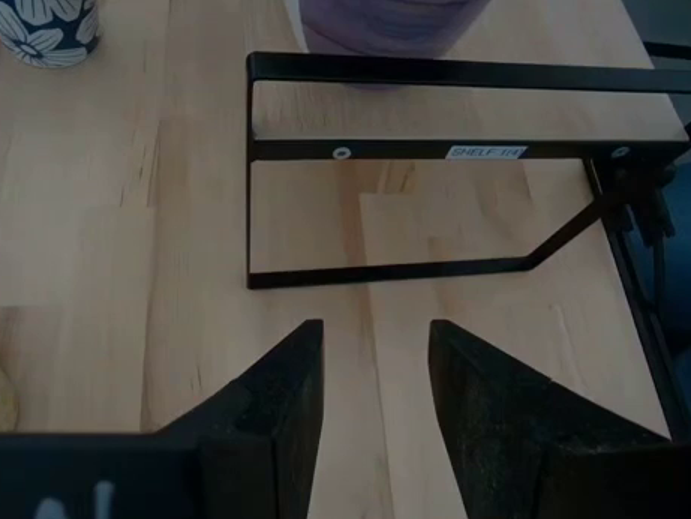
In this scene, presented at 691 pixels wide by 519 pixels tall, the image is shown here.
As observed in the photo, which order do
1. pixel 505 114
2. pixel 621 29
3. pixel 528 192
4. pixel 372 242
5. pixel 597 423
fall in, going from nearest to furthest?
pixel 597 423, pixel 505 114, pixel 621 29, pixel 372 242, pixel 528 192

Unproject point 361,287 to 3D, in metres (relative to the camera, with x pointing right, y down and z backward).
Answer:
(0.011, 0.019, -0.326)

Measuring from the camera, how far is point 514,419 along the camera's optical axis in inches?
2.63

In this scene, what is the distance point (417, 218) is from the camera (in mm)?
355

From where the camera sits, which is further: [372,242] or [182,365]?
[372,242]

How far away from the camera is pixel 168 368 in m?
0.28

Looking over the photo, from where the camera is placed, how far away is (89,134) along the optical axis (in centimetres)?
33.0

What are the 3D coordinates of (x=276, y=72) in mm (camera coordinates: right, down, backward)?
(-21, -58, -150)

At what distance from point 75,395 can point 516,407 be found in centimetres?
27.0

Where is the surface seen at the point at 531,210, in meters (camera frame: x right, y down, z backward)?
(0.144, -0.038, -0.379)

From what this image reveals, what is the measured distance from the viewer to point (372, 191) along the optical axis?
35.7cm

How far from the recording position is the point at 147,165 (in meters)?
0.33

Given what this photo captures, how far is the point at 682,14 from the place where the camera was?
200.2cm

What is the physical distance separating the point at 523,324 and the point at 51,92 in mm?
369

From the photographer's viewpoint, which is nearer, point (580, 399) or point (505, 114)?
point (580, 399)

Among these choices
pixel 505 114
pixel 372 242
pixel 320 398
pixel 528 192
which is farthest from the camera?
pixel 528 192

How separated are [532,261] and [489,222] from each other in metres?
0.04

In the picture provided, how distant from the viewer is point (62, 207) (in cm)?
30.6

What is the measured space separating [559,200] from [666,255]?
87 millimetres

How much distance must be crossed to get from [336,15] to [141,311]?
211 mm

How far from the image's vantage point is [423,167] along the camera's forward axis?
375 millimetres

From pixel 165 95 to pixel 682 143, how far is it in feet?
1.06

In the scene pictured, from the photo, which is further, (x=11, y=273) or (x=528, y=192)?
(x=528, y=192)
